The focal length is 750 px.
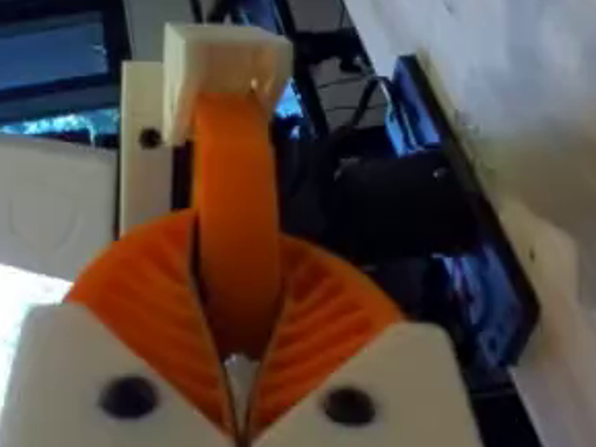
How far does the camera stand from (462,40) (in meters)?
0.427

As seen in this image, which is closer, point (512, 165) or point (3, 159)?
point (3, 159)

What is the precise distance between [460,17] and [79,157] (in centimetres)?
23.5

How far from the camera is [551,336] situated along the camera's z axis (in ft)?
1.305

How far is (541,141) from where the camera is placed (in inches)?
14.36

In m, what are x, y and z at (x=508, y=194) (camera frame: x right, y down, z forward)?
(0.110, -0.016, 0.412)

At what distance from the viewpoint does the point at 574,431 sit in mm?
394

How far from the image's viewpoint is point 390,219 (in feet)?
1.468

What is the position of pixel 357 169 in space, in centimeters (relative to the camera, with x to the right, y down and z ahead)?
(3.5, -3.3, 46.0)

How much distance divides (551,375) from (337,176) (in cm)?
15.9

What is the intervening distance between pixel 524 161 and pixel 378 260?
0.365 ft

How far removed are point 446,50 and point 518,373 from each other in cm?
19.2

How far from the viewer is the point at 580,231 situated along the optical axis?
349mm

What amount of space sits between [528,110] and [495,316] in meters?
0.122

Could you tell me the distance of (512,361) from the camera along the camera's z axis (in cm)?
44.3

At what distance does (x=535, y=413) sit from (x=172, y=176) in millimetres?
267

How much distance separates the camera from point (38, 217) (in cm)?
30.5

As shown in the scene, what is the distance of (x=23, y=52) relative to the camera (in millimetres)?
2285

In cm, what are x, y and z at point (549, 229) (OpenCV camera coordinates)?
(12.0, 0.3, 37.6)
